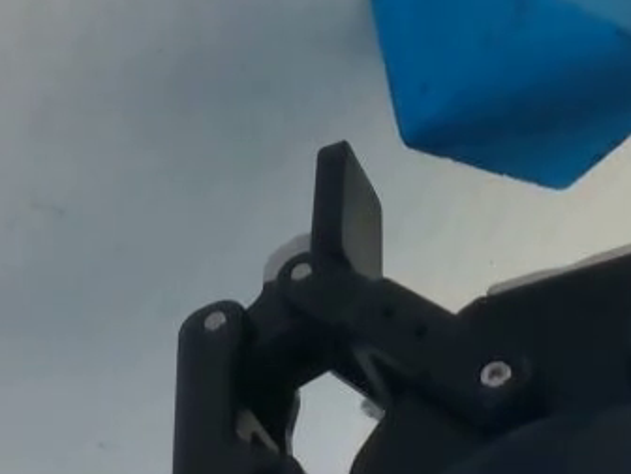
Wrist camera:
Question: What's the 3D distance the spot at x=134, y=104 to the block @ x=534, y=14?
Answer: about 121 millimeters

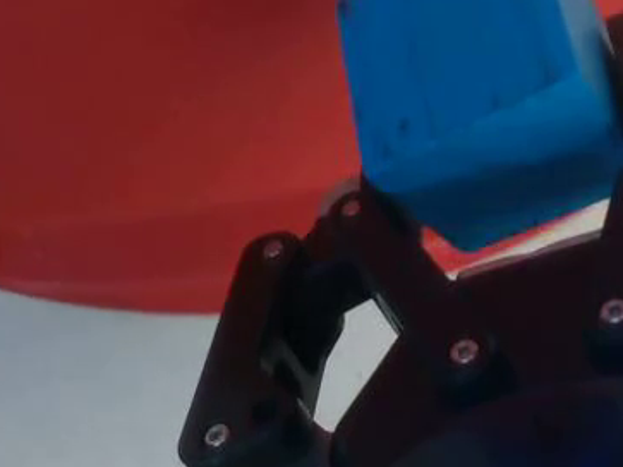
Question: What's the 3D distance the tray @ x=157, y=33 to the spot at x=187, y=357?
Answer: about 165 millimeters

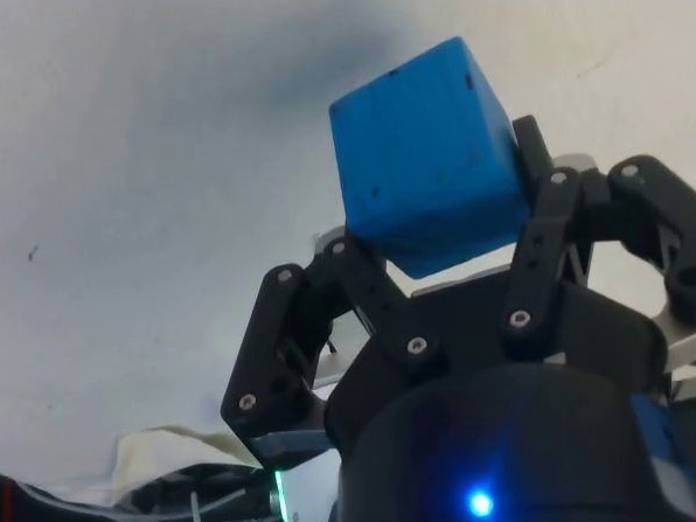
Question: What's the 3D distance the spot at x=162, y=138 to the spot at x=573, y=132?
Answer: about 204 millimeters

